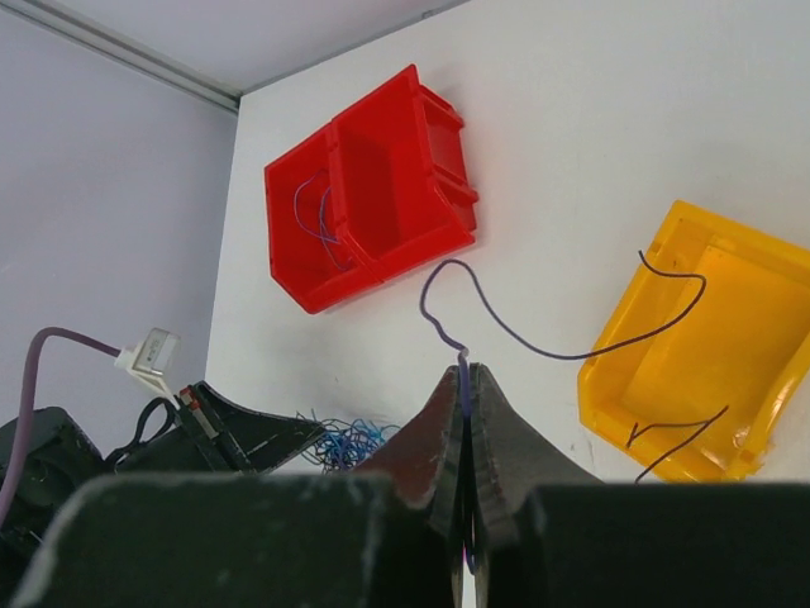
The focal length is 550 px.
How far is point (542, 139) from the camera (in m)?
0.528
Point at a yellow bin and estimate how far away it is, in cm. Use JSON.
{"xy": [809, 272], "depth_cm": 32.3}
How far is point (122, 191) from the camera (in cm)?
77.9
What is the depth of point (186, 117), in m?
0.858
